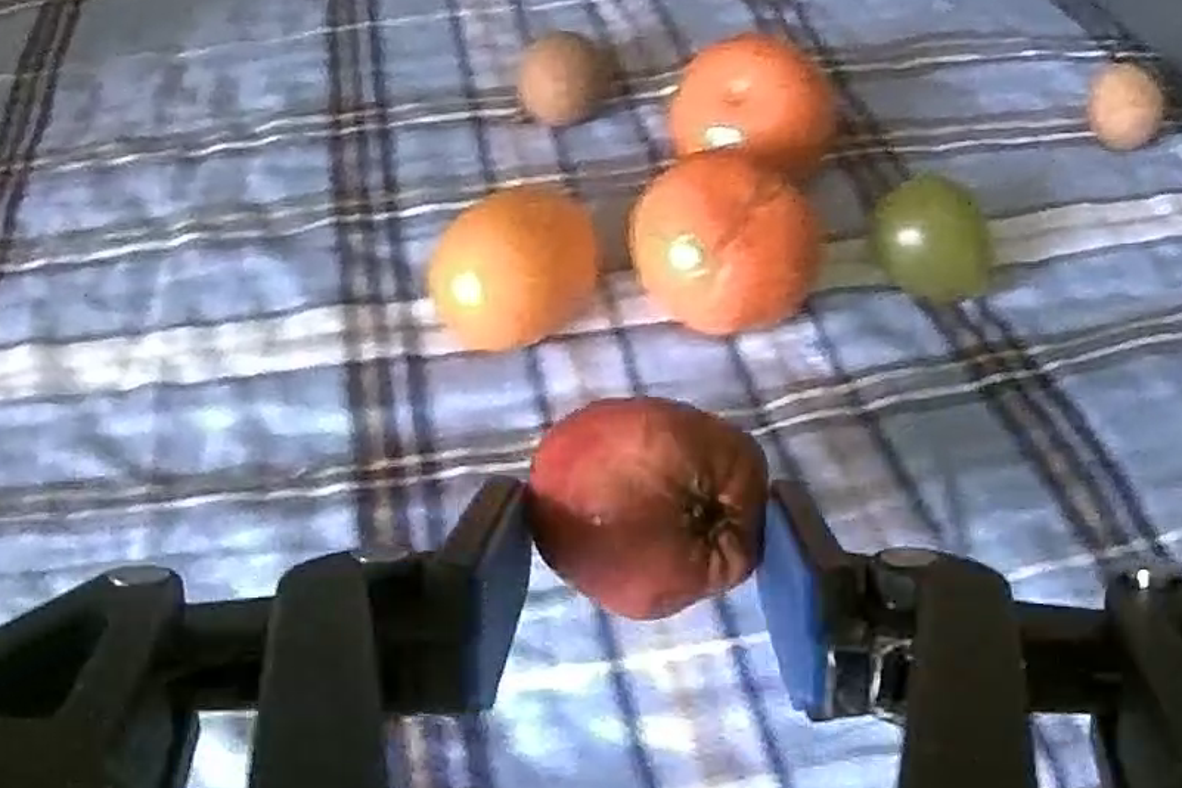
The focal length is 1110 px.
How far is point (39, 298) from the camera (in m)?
0.242
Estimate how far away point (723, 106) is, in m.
0.254
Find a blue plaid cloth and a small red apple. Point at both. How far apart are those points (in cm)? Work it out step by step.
Blue plaid cloth: at (61, 151), depth: about 28.3 cm
Small red apple: at (644, 492), depth: about 13.8 cm
Difference across the image: about 17.7 cm
Depth difference = 28.3 - 13.8 = 14.5 cm
Total distance = sqrt(difference across the image^2 + depth difference^2) = sqrt(17.7^2 + 14.5^2) = 22.9 cm
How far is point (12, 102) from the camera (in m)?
0.302
